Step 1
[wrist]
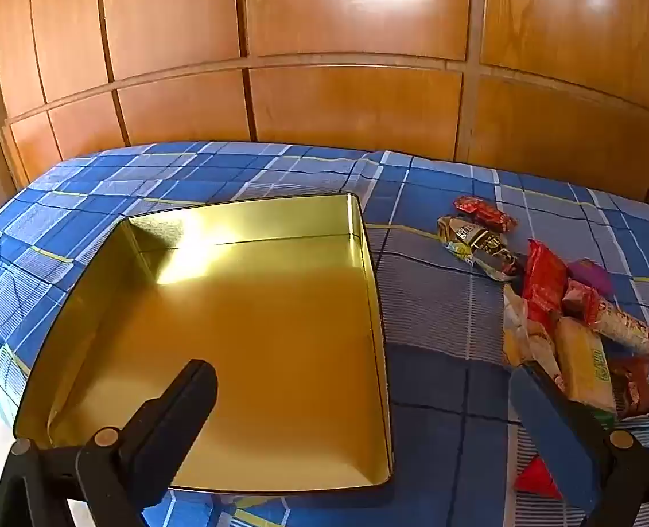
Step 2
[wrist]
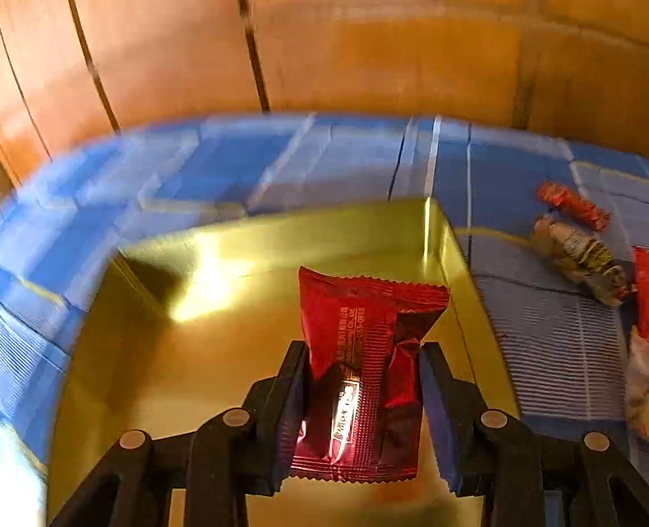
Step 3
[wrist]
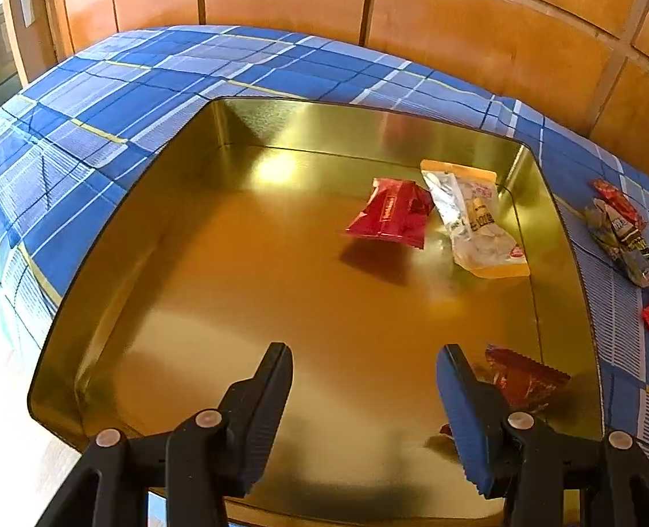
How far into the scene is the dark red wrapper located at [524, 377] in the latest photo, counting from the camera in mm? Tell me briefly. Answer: About 152 millimetres from the camera.
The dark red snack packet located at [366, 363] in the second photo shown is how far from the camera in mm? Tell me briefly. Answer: It's roughly 103 millimetres from the lens.
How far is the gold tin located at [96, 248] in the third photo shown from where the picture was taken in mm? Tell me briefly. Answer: The depth is 173 millimetres.
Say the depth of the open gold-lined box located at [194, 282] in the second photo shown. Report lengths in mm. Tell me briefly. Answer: I'd say 295 millimetres.
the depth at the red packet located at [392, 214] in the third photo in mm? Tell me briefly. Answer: About 225 millimetres from the camera.
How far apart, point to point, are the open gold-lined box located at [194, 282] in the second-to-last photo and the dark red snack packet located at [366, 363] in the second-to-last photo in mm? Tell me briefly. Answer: roughly 231 millimetres
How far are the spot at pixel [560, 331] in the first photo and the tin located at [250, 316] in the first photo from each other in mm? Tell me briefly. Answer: roughly 263 millimetres
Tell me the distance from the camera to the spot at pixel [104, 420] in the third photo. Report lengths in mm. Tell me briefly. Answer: I'd estimate 158 millimetres.
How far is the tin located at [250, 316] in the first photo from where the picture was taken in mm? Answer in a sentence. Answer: The tin located at [250, 316] in the first photo sits about 301 millimetres away.
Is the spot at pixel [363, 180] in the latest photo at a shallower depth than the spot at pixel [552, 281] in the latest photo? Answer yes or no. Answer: no
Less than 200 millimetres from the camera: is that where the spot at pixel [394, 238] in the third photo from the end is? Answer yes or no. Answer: no
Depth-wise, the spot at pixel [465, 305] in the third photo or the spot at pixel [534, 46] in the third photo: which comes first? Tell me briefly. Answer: That's the spot at pixel [465, 305] in the third photo.
